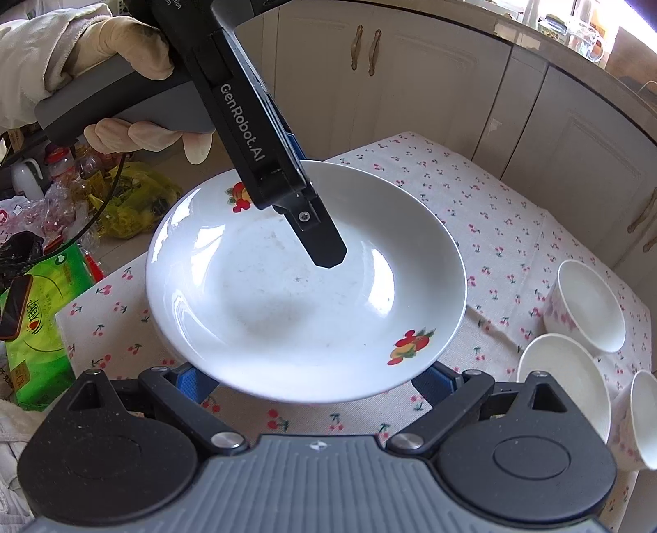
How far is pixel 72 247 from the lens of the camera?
525 millimetres

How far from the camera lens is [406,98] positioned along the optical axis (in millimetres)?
660

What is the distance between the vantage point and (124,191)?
3.044 ft

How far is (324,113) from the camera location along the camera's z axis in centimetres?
87.3

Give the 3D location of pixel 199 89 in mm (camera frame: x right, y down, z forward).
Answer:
(-45, -73, 93)

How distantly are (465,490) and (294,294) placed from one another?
0.127 metres

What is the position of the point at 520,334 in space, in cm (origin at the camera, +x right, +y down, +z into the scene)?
(18.9, 5.0, 23.9)

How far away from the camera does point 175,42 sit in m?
0.090

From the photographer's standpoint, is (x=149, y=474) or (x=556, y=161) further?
(x=556, y=161)

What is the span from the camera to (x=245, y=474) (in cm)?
4.6

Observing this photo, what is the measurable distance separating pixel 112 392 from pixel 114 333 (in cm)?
18.1

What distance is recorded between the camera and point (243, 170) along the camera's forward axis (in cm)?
10.3

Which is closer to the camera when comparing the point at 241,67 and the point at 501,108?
the point at 241,67

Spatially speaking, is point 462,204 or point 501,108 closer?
point 462,204

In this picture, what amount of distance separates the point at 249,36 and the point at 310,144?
50.9cm

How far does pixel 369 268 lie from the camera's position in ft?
0.566

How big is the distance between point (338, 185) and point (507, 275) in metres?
0.219

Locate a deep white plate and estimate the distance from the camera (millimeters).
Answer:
[306, 287], 162 millimeters
